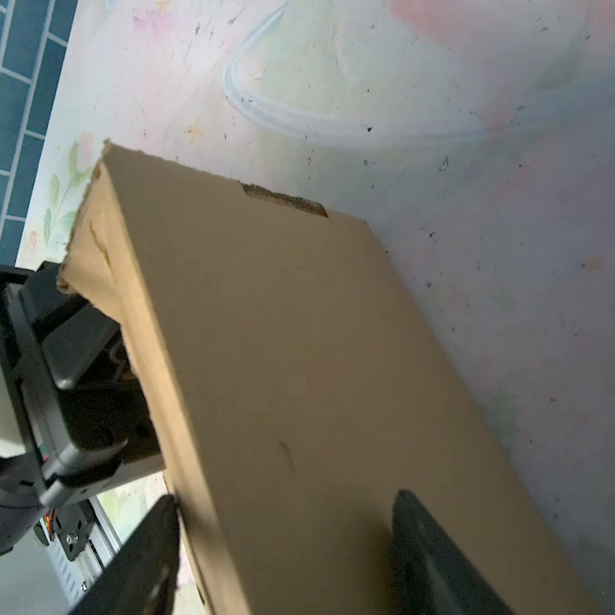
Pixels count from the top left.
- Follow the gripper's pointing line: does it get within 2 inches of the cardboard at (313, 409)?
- yes
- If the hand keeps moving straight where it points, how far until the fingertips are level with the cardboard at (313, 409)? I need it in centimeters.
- 1.7 centimeters
